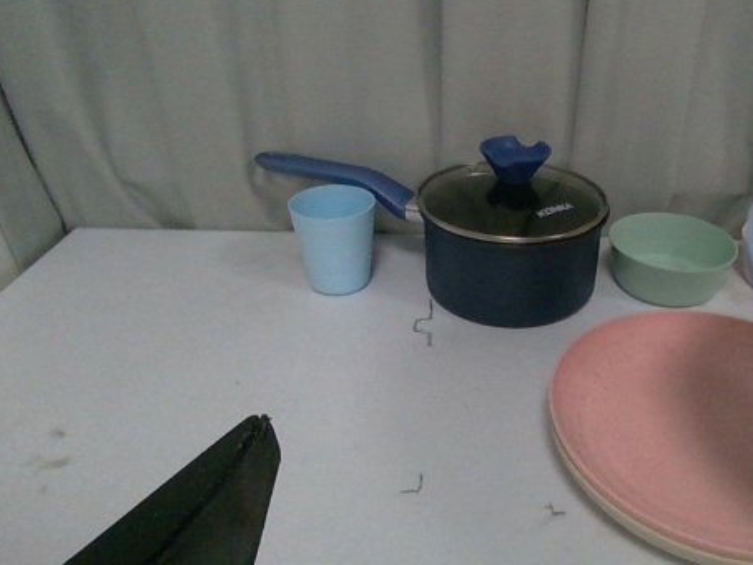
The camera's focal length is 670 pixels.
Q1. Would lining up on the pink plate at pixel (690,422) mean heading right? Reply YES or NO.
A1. YES

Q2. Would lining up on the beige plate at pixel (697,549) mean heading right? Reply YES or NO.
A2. YES

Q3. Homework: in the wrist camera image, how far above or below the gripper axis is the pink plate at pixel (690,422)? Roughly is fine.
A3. Down: 245 millimetres

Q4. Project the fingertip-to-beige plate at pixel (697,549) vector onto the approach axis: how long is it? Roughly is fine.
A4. 157 millimetres

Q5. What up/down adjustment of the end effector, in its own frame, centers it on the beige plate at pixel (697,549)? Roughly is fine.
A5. Down: 232 millimetres

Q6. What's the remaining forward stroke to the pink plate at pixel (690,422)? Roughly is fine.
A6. 272 millimetres

